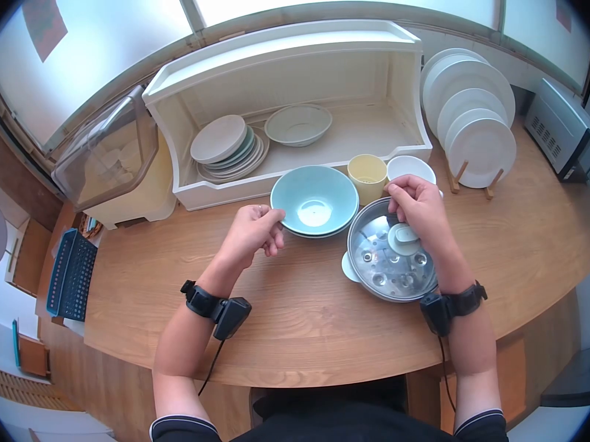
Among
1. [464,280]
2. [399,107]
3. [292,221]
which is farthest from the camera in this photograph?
[399,107]

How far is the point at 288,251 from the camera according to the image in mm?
418

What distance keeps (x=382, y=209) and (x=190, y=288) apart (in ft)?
1.066

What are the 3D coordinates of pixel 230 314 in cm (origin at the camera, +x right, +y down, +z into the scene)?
(-8.8, 12.7, 28.2)

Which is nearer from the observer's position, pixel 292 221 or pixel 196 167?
pixel 292 221

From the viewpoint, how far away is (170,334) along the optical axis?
10.05 inches

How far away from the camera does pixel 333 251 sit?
0.406 metres

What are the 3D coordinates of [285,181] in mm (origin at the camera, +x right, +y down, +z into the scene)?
(-17, -71, 410)

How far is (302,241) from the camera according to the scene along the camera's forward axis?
425 millimetres

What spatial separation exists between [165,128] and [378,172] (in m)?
0.503

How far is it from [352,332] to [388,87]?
0.599 m

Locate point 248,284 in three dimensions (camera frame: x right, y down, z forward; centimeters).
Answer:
(-8.5, 11.6, 40.1)

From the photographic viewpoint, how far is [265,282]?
39.5 cm

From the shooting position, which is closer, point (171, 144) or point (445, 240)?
point (445, 240)

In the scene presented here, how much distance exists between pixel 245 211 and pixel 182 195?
0.223 m

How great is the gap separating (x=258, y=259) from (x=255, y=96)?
1.421 ft

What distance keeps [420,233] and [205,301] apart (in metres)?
0.303

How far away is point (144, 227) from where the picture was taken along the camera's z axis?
0.509 m

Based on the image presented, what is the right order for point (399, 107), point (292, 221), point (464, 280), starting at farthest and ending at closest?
1. point (399, 107)
2. point (292, 221)
3. point (464, 280)

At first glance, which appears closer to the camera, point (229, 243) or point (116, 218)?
point (229, 243)

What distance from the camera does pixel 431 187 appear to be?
276mm

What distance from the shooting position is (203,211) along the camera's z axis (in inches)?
19.62

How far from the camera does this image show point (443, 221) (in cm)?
25.3
